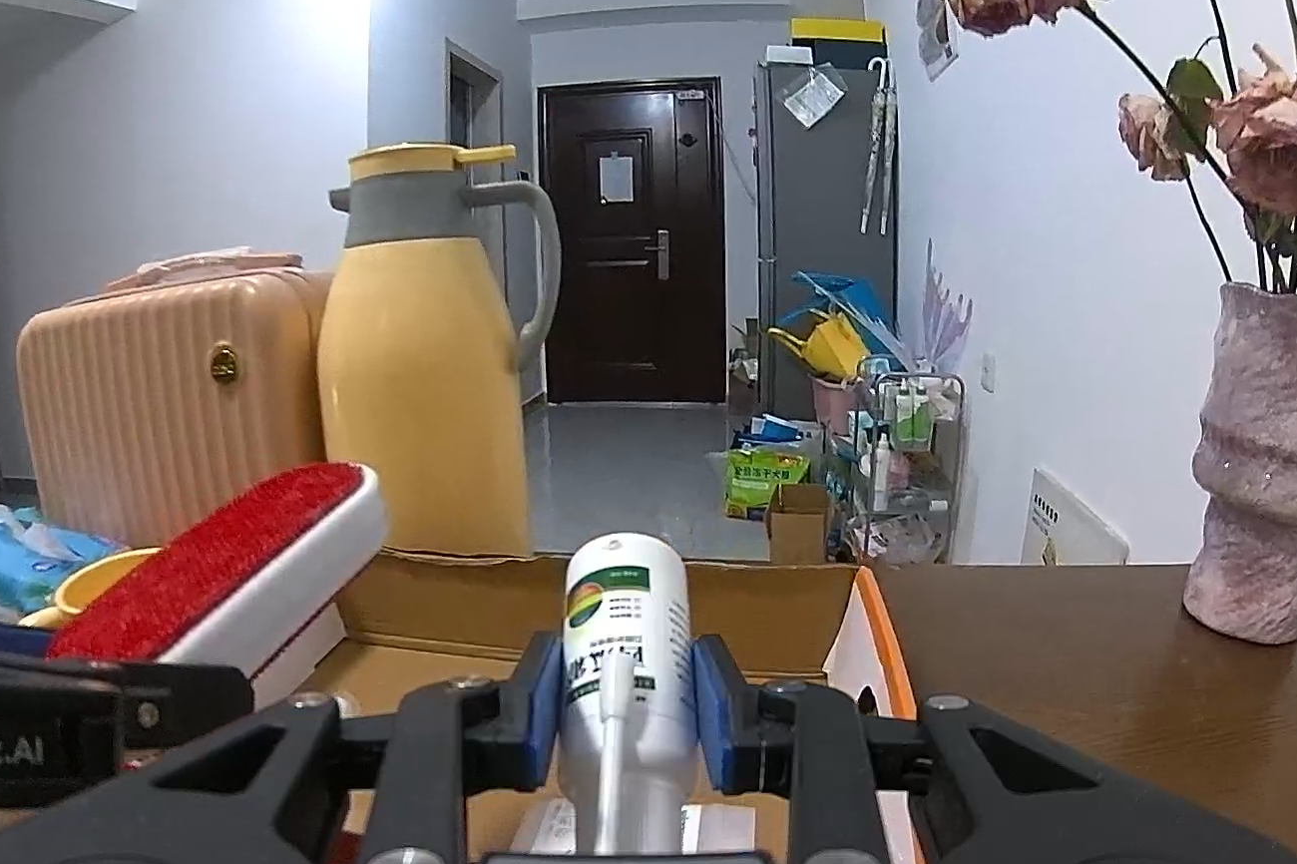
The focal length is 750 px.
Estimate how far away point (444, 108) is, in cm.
314.1
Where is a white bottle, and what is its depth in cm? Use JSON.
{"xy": [623, 583], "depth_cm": 14.6}
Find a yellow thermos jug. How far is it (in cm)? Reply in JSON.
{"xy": [423, 357], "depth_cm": 44.5}
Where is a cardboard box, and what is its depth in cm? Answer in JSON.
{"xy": [800, 511], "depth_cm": 214.2}
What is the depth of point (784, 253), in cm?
282.0
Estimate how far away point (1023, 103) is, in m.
1.278
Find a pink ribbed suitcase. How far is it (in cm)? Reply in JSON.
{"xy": [168, 389], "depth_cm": 45.9}
